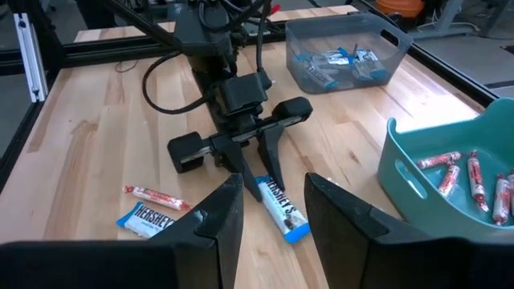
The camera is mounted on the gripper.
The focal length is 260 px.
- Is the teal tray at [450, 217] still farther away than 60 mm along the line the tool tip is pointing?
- Yes.
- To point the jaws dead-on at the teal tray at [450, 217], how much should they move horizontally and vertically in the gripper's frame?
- Right: 16 cm and down: 8 cm.
